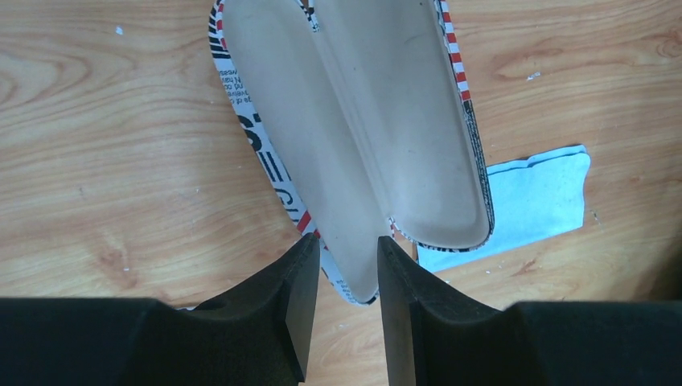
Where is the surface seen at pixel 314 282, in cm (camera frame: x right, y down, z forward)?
(-1.2, 3.2, 12.8)

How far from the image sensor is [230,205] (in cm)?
19.0

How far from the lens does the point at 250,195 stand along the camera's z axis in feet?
0.626

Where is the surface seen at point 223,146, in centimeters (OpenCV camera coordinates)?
(-6.3, -2.6, 17.8)

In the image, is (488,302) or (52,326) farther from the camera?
(488,302)

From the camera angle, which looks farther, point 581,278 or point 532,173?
point 581,278

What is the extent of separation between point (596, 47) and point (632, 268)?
21.8cm

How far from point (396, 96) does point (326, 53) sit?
0.036 metres

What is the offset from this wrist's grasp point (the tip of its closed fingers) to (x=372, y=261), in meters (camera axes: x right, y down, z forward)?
(0.013, 0.014, 0.023)

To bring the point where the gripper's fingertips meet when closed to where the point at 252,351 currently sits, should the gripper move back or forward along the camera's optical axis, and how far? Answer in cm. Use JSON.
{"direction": "back", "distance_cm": 9.7}

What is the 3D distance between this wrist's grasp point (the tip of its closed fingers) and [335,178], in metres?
0.028

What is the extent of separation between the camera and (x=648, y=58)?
0.232m

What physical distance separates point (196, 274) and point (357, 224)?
0.337ft

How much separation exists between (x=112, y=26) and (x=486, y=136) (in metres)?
0.205

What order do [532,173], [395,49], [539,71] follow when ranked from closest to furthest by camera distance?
[395,49], [539,71], [532,173]

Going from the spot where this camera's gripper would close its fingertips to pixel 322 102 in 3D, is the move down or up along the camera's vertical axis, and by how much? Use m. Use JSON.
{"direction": "up", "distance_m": 0.060}

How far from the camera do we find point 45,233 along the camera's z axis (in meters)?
0.169

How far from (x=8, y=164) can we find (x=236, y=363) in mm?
175

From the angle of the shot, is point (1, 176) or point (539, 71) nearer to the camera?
point (1, 176)

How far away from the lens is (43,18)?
0.139 meters

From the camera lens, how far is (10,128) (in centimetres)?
14.9

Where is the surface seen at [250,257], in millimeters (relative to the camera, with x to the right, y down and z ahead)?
(-57, 36, 205)

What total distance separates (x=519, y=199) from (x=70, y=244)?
27.3 centimetres

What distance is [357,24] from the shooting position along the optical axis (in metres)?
0.153

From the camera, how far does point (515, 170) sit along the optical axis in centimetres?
23.3

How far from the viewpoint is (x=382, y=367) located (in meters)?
0.273

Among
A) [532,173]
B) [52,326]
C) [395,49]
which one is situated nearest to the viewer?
[52,326]
